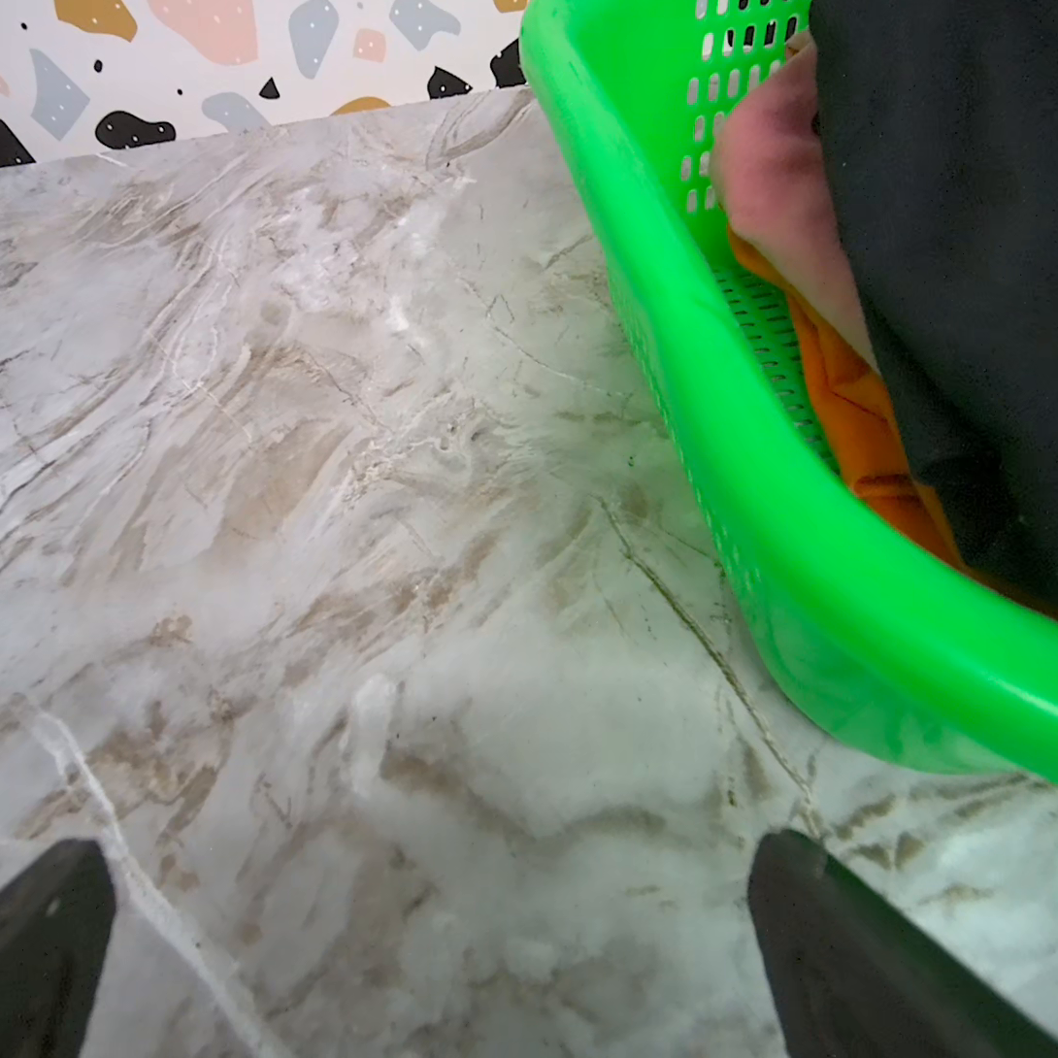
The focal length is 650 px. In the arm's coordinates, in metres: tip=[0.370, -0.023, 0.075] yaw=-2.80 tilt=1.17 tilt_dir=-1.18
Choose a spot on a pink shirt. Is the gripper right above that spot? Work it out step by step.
Pink shirt: pixel (778, 196)
Spot straight below the gripper: (470, 931)
Error right in the image ~ 0.105 m
Error up in the image ~ 0.169 m
Image right, in the arm's axes = (cos(yaw), sin(yaw)) = (cos(-2.80), sin(-2.80)) = (-0.942, -0.335)
Image up, in the arm's axes = (-sin(yaw), cos(yaw)) = (0.335, -0.942)
Move = error right * image right + error up * image up = 0.105 * (-0.942, -0.335) + 0.169 * (0.335, -0.942) = (-0.042, -0.194) m
New position = tip + move = (0.370, -0.023) + (-0.042, -0.194) = (0.328, -0.217) m
Length of the move = sqrt((-0.042)**2 + (-0.194)**2) = 0.198 m
Lined up (within 0.02 m)? 0.198 >= 0.02, so no
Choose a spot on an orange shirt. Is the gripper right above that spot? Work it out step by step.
Orange shirt: pixel (861, 419)
Spot straight below the gripper: (470, 931)
Error right in the image ~ 0.116 m
Error up in the image ~ 0.109 m
Image right, in the arm's axes = (cos(yaw), sin(yaw)) = (cos(-2.80), sin(-2.80)) = (-0.942, -0.335)
Image up, in the arm's axes = (-sin(yaw), cos(yaw)) = (0.335, -0.942)
Move = error right * image right + error up * image up = 0.116 * (-0.942, -0.335) + 0.109 * (0.335, -0.942) = (-0.073, -0.142) m
New position = tip + move = (0.370, -0.023) + (-0.073, -0.142) = (0.297, -0.165) m
Length of the move = sqrt((-0.073)**2 + (-0.142)**2) = 0.160 m
Lined up (within 0.02 m)? 0.160 >= 0.02, so no
